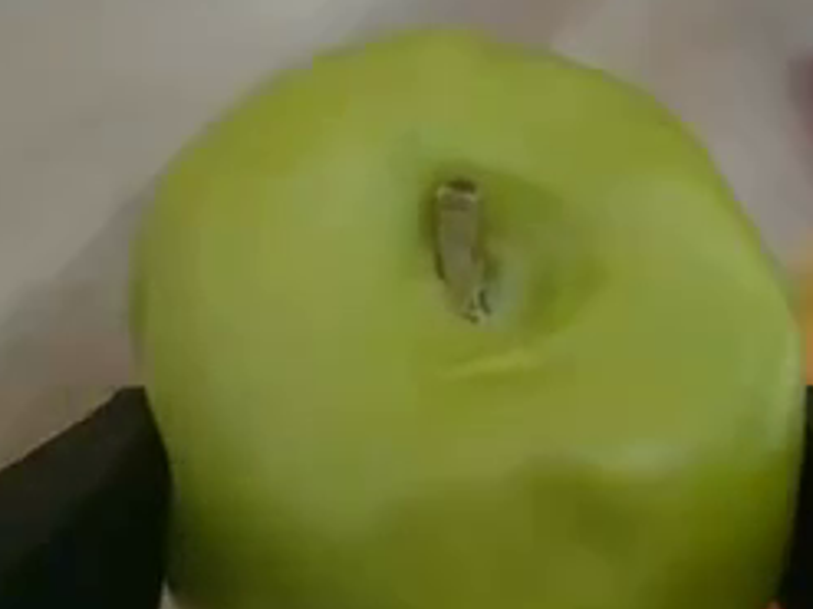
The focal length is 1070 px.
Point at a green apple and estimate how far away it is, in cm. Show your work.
Pixel: (472, 367)
Edge pixels: (165, 440), (796, 347)
Apparent size = sqrt((796 - 165)**2 + (440 - 347)**2) = 638 px
Actual size ~ 5.4 cm
Distance = focal length * actual size / apparent size = 1070 * 5.4 / 638 = 9.1 cm
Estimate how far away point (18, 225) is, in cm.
16.0
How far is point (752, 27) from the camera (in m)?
0.37
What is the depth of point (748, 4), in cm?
37.7
